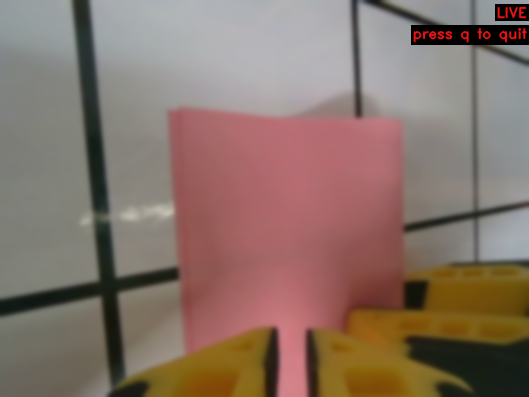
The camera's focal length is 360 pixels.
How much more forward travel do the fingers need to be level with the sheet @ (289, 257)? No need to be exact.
Roughly 4 cm ahead of the tips.
